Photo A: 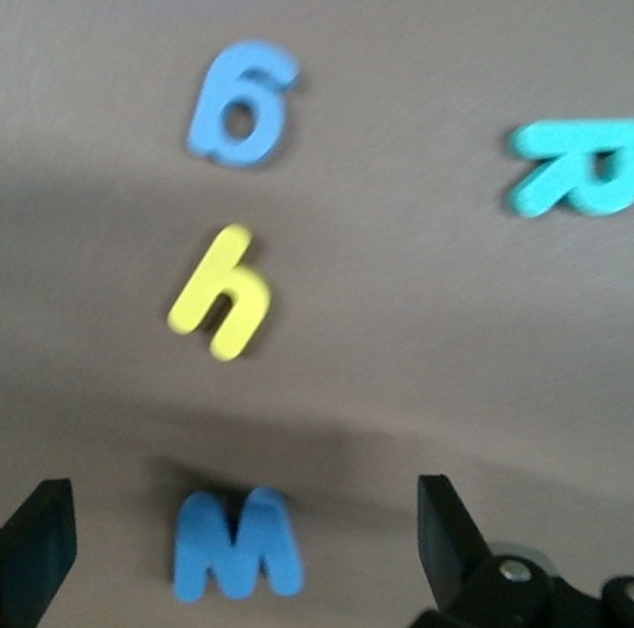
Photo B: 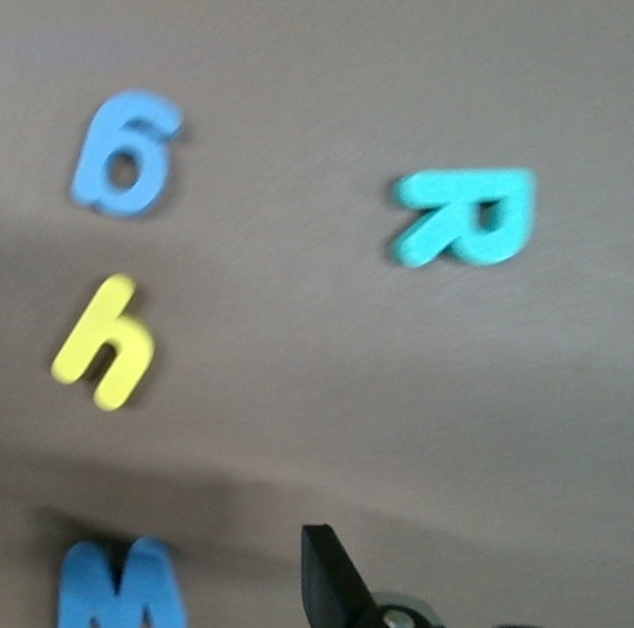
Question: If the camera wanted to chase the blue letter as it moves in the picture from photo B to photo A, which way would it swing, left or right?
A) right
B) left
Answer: A) right

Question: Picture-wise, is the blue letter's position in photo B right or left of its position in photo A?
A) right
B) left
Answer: B) left

